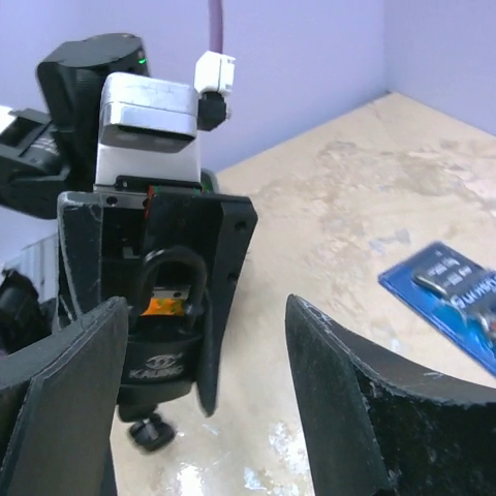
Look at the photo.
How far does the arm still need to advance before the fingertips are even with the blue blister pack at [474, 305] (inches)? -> 5.9 inches.
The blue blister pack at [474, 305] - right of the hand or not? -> Yes.
